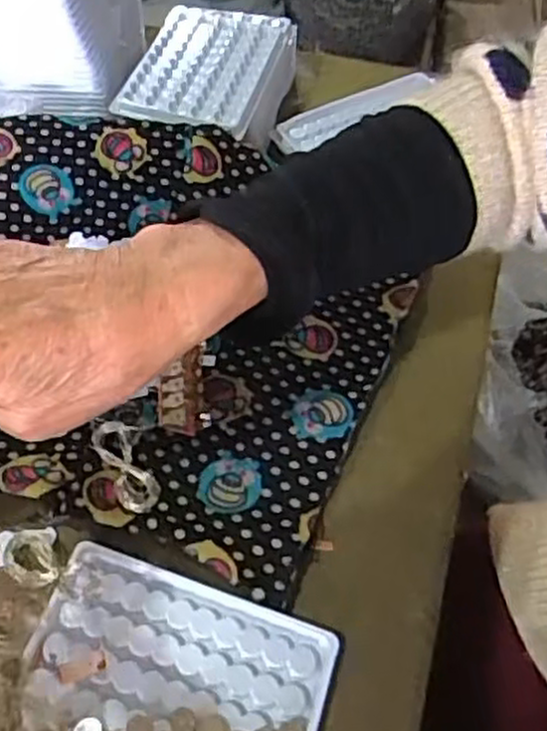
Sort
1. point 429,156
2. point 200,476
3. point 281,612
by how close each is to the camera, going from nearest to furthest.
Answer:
point 429,156 → point 281,612 → point 200,476

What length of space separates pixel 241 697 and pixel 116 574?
3.09 inches

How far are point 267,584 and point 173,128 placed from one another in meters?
0.278

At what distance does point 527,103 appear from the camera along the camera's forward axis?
32.9 cm

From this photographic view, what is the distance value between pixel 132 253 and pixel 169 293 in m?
0.025

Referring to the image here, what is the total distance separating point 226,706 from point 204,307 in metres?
0.175

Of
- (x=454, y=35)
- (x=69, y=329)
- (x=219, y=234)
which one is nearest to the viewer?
(x=69, y=329)

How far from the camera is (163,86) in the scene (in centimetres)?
50.2

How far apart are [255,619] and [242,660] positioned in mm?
18

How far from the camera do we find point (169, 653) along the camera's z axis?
354 millimetres

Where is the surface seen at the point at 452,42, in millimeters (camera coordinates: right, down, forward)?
(451, -812, 1863)

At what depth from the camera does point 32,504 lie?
38.1 cm

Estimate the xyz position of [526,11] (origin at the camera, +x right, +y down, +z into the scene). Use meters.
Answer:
(0.658, -0.918, 1.923)

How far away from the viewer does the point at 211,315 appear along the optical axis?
0.288m

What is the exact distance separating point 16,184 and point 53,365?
224 mm

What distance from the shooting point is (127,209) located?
0.469 m

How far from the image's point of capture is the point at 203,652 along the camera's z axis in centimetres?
35.4

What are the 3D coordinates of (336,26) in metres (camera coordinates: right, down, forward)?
(0.139, -0.736, 1.592)

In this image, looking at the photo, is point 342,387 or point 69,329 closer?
point 69,329

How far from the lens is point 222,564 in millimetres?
370

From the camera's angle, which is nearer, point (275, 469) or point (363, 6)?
point (275, 469)

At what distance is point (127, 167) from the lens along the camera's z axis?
1.527 ft
